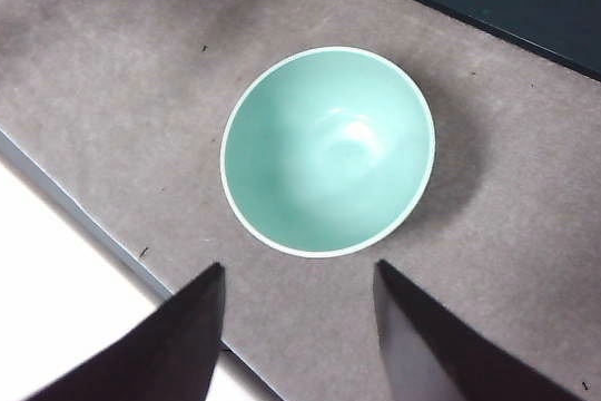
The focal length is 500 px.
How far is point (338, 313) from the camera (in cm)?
29.9
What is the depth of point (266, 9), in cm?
38.0
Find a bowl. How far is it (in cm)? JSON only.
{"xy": [327, 152], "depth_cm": 32.9}
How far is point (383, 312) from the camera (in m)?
0.108
